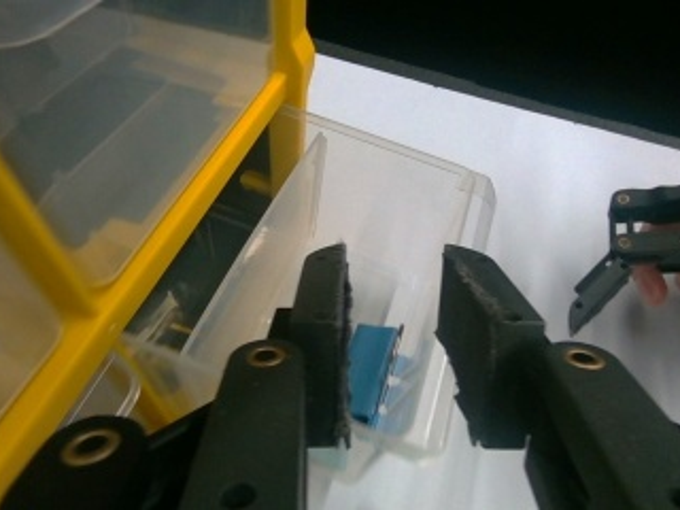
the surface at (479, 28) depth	1.14 m.
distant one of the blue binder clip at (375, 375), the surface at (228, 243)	The surface at (228, 243).
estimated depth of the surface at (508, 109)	0.39 m.
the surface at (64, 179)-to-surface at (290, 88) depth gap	0.10 m.
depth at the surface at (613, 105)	1.20 m.
